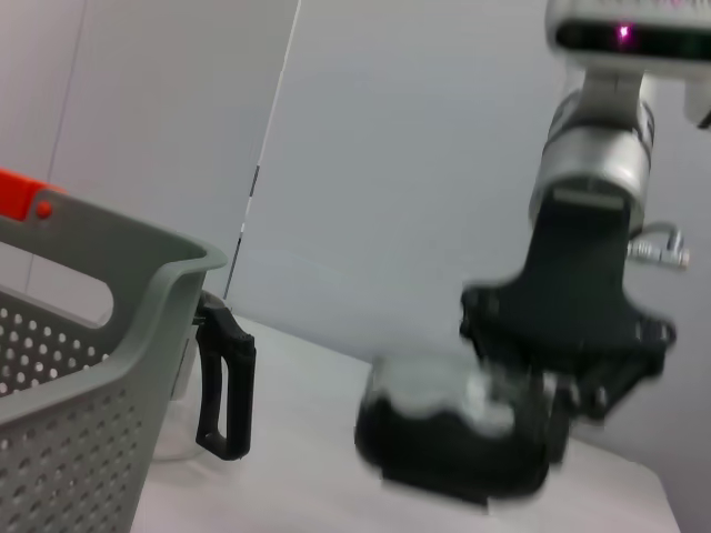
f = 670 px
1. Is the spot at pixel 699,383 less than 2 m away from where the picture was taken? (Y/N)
Y.
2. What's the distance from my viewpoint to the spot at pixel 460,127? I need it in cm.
Roughly 81.5 cm.
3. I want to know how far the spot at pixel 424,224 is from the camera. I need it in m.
Roughly 0.839 m.
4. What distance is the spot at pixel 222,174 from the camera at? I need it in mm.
Roughly 811 mm.
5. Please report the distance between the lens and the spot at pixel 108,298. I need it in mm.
Roughly 679 mm.
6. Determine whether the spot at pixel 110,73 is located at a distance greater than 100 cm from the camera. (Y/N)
N.
